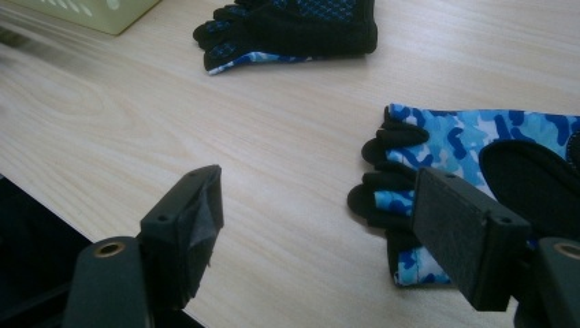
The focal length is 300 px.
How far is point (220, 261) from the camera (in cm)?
13.7
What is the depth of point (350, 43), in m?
0.186
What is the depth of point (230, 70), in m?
0.203
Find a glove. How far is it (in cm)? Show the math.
Position in the image: (282, 30)
Edges: (199, 42), (373, 19)
Size in the image = √((373 − 199)² + (42 − 19)²) = 176 px
Physical size ≈ 12.2 cm
Depth = focal length × physical size / size in the image = 300 × 12.2 / 176 = 20.8 cm
